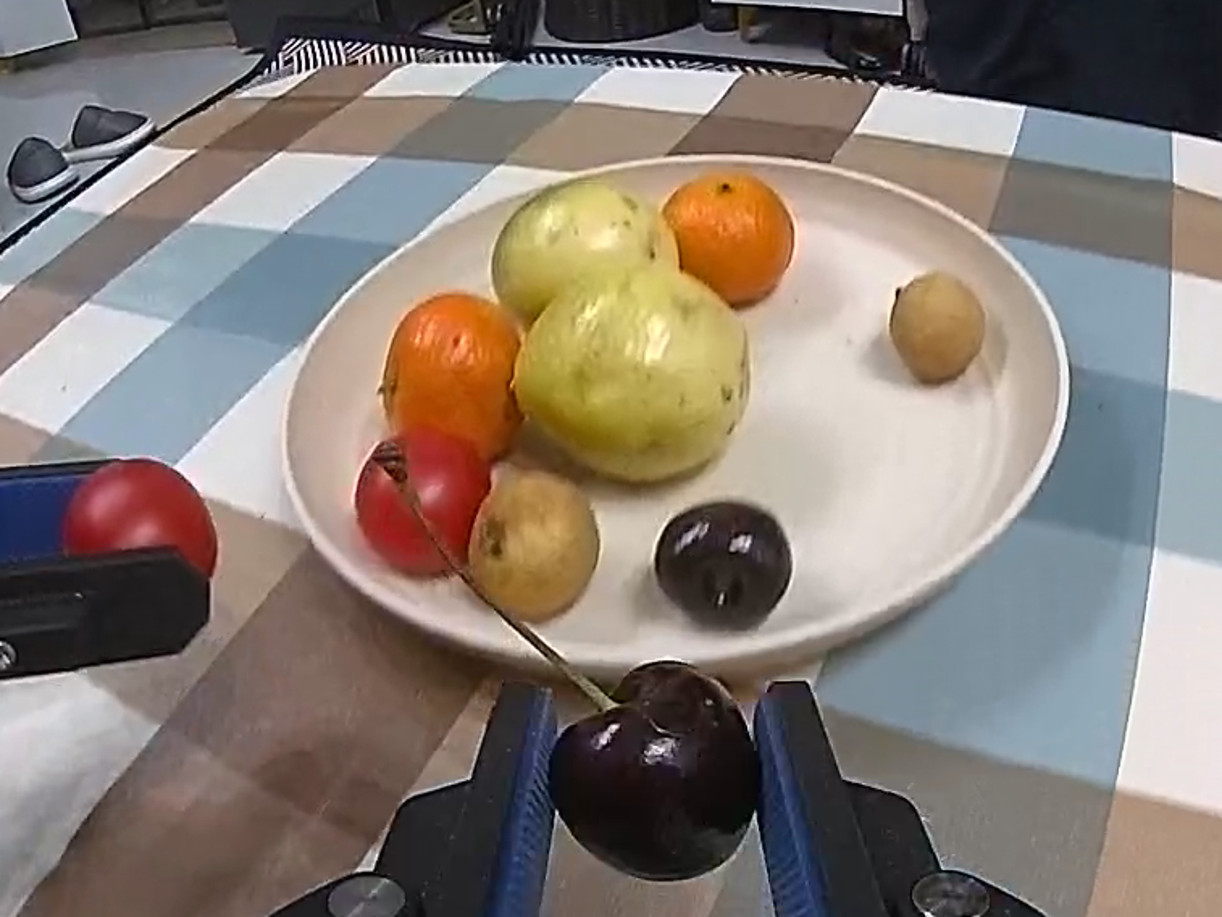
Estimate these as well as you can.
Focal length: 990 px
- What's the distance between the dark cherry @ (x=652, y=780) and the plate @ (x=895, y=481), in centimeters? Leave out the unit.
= 16
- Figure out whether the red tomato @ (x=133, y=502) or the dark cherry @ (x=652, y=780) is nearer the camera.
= dark cherry
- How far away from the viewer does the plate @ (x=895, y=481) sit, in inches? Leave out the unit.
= 10
